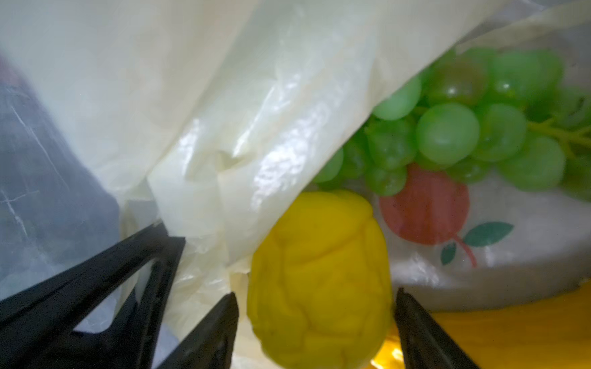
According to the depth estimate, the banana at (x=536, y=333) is 8.6 centimetres from the camera.
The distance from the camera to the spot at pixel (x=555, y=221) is 9.1 centimetres.
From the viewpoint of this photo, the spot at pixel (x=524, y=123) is 7.0 centimetres away.
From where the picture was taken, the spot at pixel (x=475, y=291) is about 10.7 centimetres away.
